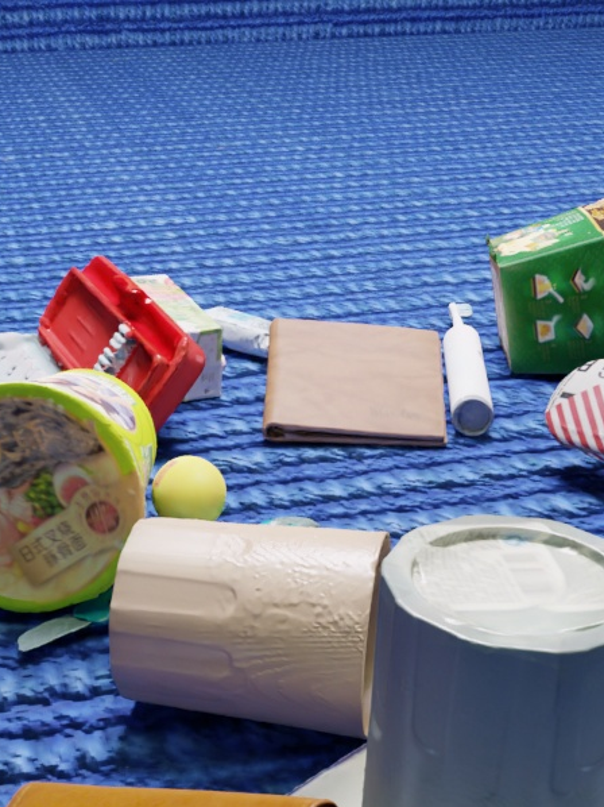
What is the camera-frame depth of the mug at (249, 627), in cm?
53.3
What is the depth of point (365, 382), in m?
0.782
